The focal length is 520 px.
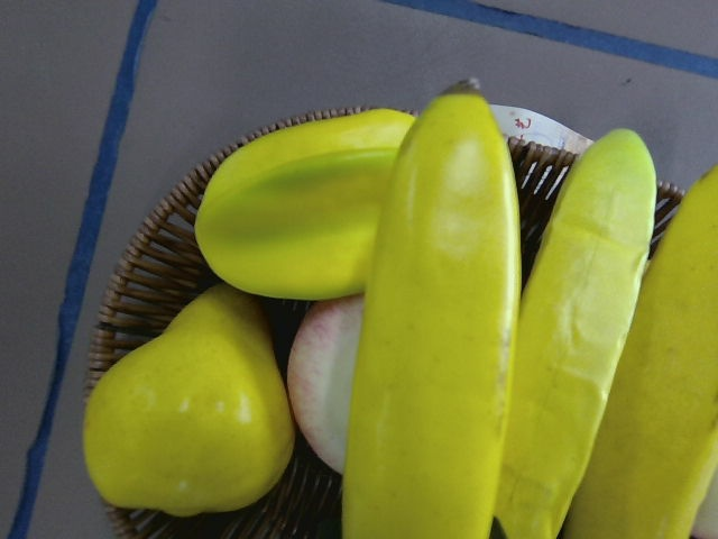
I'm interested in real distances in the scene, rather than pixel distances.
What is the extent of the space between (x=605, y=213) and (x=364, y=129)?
0.083 meters

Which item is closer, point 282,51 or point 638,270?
point 638,270

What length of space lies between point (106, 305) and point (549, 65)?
235mm

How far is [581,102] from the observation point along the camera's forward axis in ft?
0.855

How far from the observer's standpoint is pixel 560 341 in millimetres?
151

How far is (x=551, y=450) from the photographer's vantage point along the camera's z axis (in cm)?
14.8

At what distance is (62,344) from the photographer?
0.818ft

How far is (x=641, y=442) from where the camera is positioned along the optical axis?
157 mm

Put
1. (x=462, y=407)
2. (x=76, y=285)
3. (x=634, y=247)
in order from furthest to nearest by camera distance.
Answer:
(x=76, y=285)
(x=634, y=247)
(x=462, y=407)

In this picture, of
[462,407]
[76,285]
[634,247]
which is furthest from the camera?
[76,285]

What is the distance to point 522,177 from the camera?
0.226 m

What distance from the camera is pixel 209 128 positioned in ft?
0.837

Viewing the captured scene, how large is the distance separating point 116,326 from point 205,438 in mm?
73

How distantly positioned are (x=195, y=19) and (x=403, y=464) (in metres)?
0.233

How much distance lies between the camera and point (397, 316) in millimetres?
135

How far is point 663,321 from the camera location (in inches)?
6.32

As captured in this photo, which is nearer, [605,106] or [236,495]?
[236,495]

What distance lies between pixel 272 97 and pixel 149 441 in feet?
0.551

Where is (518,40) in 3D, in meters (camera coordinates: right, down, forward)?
(0.080, -0.114, 0.261)

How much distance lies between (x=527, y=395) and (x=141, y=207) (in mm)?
197

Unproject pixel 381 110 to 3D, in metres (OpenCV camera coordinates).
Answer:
(0.008, -0.059, 0.195)

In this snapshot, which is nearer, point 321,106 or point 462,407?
point 462,407

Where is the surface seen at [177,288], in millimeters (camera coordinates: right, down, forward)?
(-80, 9, 227)
